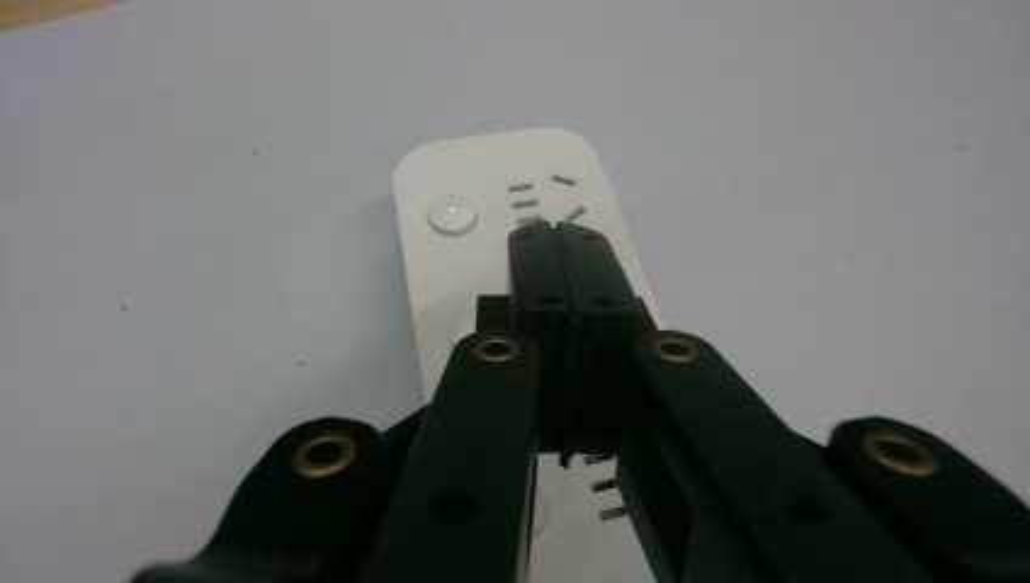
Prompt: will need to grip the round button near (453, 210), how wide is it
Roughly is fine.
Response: 14 mm

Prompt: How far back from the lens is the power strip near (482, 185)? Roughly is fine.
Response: 165 mm

